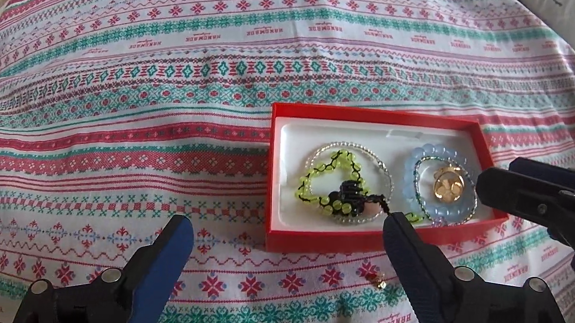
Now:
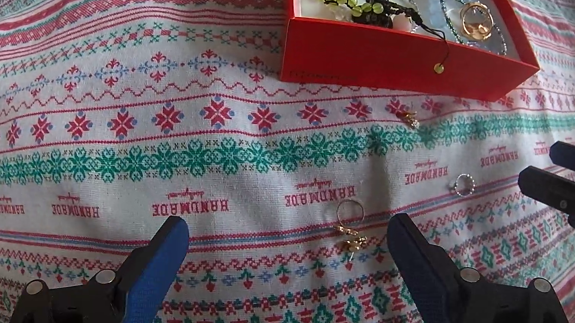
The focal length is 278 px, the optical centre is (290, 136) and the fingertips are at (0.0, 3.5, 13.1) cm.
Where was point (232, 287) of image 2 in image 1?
out of view
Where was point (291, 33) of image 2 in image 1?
[269, 237]
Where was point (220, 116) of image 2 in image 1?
[214, 289]
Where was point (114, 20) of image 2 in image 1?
[119, 183]
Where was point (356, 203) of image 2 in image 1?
out of view
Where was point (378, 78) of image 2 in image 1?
[350, 248]
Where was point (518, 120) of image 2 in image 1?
[488, 256]
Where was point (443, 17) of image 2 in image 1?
[414, 191]
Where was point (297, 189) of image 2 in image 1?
out of view
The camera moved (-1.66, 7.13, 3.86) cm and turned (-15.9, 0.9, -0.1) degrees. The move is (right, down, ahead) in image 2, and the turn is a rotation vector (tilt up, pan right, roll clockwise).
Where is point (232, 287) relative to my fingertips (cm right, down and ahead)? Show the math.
Same point in image 1: out of view, so can't triangulate
Depth ≈ 13.6 cm
Right of the camera ≈ -3.2 cm
Down from the camera ≈ 8.4 cm
Offset = (right, down, depth) − fingertips = (-3.2, 8.4, 13.6) − (0.0, 3.5, 13.1) = (-3.2, 4.9, 0.5) cm
Between the fingers? no
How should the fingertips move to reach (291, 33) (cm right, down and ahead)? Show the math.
Same point in image 1: (269, 237)
Lens distortion: too large to triangulate
Depth ≈ 13.7 cm
Right of the camera ≈ 0.1 cm
Down from the camera ≈ -5.4 cm
Offset = (right, down, depth) − fingertips = (0.1, -5.4, 13.7) − (0.0, 3.5, 13.1) = (0.1, -8.9, 0.6) cm
Between the fingers? no
